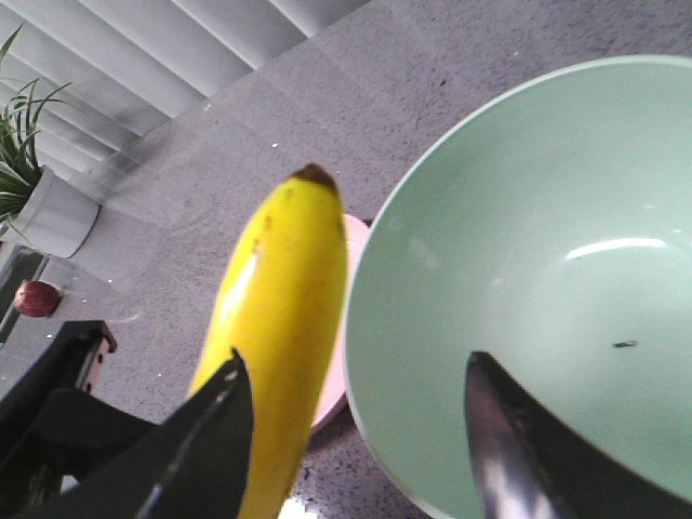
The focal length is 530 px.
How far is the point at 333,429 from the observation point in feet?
1.20

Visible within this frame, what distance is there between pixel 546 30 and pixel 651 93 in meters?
0.22

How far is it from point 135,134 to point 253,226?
115.8cm

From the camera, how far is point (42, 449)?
18.7 cm

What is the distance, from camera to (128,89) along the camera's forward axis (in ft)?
3.40

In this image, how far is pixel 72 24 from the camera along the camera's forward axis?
0.90 meters

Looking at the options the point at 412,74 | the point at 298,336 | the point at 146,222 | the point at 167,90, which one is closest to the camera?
the point at 298,336

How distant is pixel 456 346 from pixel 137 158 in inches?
41.18

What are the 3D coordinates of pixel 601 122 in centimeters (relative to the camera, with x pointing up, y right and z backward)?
(5.7, 11.3, -24.1)

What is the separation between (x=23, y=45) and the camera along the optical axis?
1.00 metres

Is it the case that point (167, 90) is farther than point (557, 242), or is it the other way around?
point (167, 90)

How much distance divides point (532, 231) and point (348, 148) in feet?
0.93

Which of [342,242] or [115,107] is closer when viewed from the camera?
[342,242]

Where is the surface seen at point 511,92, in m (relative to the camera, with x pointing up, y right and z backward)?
(0.074, 0.077, -0.254)

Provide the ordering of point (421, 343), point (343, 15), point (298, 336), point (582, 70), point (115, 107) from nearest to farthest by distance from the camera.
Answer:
point (298, 336) < point (582, 70) < point (421, 343) < point (343, 15) < point (115, 107)

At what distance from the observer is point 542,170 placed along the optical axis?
0.27 meters

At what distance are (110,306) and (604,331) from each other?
74.6cm

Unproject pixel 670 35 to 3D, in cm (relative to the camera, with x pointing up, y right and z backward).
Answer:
(13.0, 19.6, -32.6)

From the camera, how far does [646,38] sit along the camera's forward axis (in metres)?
0.34

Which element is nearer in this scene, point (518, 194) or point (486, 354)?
point (486, 354)

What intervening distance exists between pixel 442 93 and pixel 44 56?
2.933 feet

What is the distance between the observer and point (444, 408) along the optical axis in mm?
254

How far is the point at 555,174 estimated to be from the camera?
0.885ft
